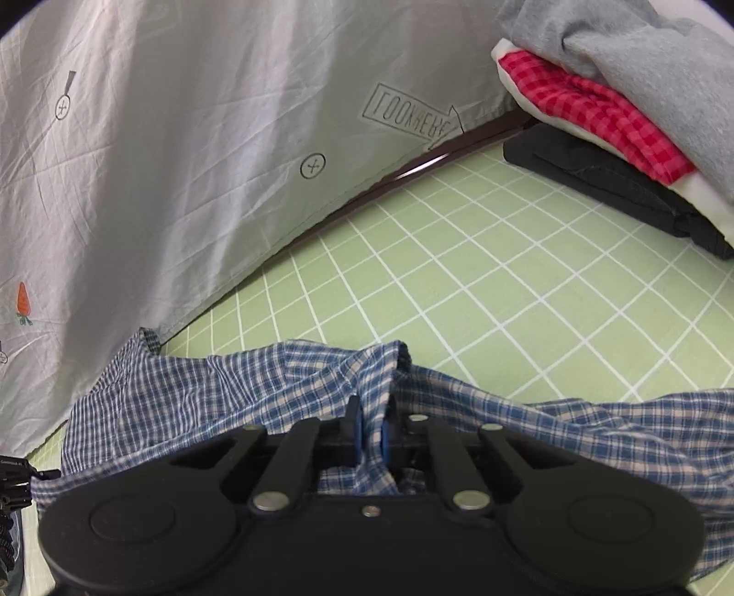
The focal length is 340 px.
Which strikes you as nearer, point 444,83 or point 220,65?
point 220,65

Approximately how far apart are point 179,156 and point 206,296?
0.531 ft

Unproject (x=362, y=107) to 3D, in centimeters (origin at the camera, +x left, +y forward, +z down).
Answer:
(1.2, 27.7, -19.8)

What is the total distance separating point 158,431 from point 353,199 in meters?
0.335

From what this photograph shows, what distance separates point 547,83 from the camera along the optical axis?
221 mm

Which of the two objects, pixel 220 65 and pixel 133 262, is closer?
pixel 220 65

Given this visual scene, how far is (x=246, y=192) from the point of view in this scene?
0.987 feet

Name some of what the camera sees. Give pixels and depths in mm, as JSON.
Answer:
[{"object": "mirrored arrow label", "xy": [411, 120], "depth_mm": 308}, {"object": "grey sheet", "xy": [184, 161], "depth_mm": 268}]

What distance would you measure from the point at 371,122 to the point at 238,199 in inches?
5.92

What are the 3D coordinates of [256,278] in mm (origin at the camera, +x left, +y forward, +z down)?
(134, 369, -44)

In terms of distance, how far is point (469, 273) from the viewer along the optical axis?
26.1cm

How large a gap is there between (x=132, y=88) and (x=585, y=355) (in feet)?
1.371

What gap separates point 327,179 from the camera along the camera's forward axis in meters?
0.318

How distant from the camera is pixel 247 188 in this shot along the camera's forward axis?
29.9 cm

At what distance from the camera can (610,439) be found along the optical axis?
0.113m

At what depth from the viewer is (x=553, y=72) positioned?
216 millimetres

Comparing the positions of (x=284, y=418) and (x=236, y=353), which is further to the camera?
(x=236, y=353)

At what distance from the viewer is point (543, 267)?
9.34 inches
